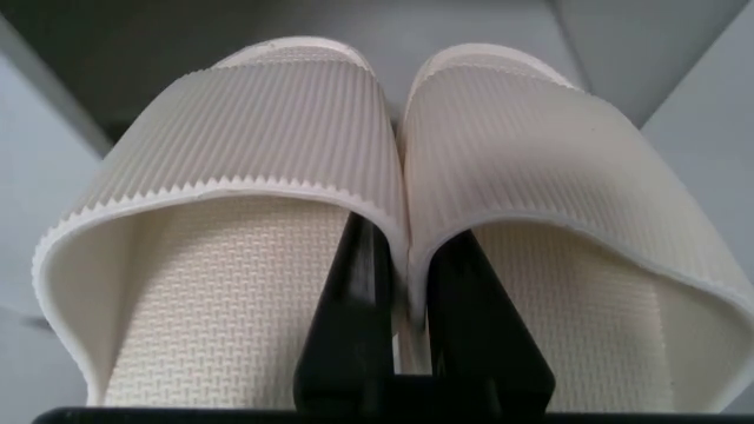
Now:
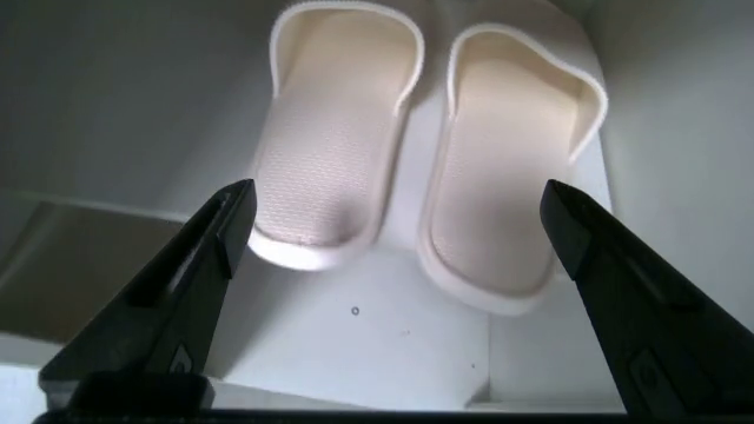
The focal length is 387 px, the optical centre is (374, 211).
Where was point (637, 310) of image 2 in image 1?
on the gripper
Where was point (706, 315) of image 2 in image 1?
on the gripper
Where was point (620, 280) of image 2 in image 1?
on the gripper
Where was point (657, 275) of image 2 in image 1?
on the gripper
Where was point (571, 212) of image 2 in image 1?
on the gripper
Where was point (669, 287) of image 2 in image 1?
on the gripper
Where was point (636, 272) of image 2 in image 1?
on the gripper
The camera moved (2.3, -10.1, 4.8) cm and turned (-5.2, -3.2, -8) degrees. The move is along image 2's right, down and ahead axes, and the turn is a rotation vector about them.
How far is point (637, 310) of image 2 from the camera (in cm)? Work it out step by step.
Match in image 1: it moves with the camera, so can't triangulate
Depth by eye ≈ 8.0 cm
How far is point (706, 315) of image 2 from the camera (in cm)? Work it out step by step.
Match in image 1: it moves with the camera, so can't triangulate
Depth by eye ≈ 7.3 cm
